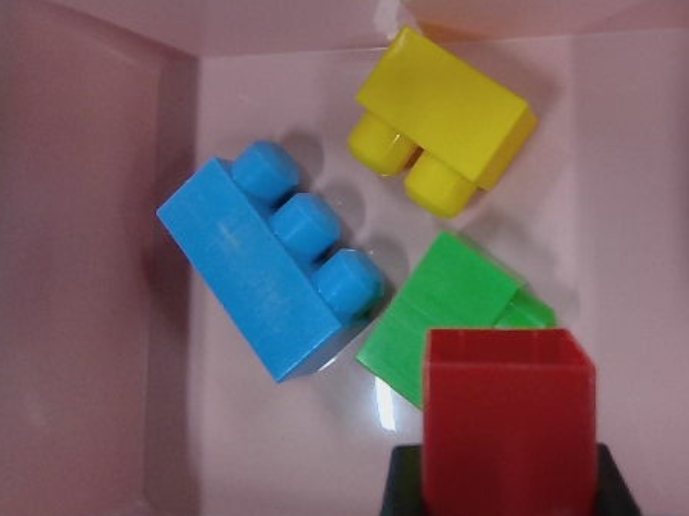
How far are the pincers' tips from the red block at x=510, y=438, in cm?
3.5 centimetres

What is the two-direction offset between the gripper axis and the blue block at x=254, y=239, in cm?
9.1 centimetres to the left, then 3.9 centimetres up

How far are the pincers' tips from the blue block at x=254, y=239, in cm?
16.9 centimetres

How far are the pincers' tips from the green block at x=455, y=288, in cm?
11.9 centimetres

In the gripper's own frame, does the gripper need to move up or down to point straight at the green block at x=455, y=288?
up

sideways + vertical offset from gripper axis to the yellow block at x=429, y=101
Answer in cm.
1.9 centimetres to the left, then 9.5 centimetres up

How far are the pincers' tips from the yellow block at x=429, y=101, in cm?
16.2 centimetres

